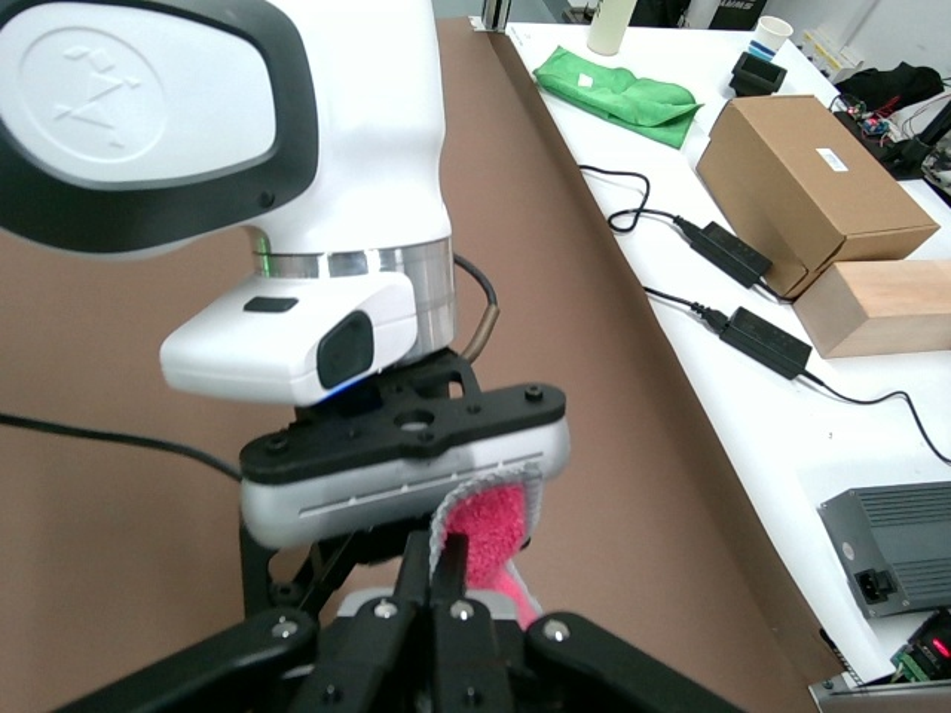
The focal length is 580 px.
the cardboard box @ (797, 186) width, estimated (inches) = 8
measured depth of the cardboard box @ (797, 186) (inches) = 30
the towel @ (659, 110) observed depth (inches) = 39
